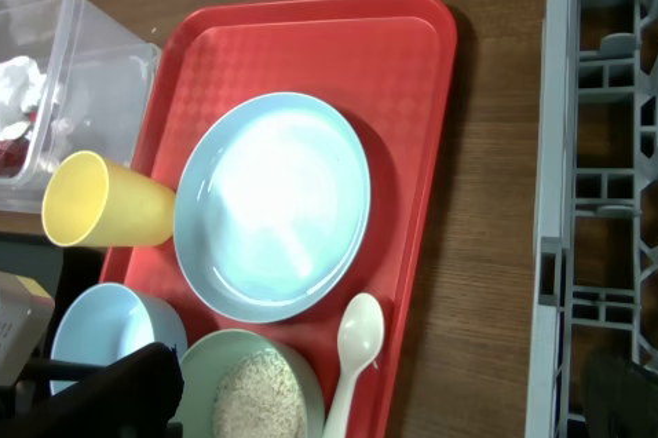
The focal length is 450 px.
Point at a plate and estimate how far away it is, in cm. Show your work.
Position in the image: (273, 194)
Endpoints: (271, 94), (271, 321)
Size in the image = 321 − 94 = 227 px
Real size ≈ 18.5 cm
Distance from the camera = focal length × real size ÷ size in the image = 450 × 18.5 ÷ 227 = 36.7 cm
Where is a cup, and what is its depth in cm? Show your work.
Position in the image: (108, 205)
Endpoints: (108, 160), (108, 245)
Size in the image = 245 − 160 = 85 px
Real size ≈ 6.8 cm
Distance from the camera = focal length × real size ÷ size in the image = 450 × 6.8 ÷ 85 = 36.0 cm
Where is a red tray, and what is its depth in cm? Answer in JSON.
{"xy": [358, 50], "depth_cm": 37.1}
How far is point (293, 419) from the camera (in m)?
0.310
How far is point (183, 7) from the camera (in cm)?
47.5
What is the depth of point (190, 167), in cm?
39.0
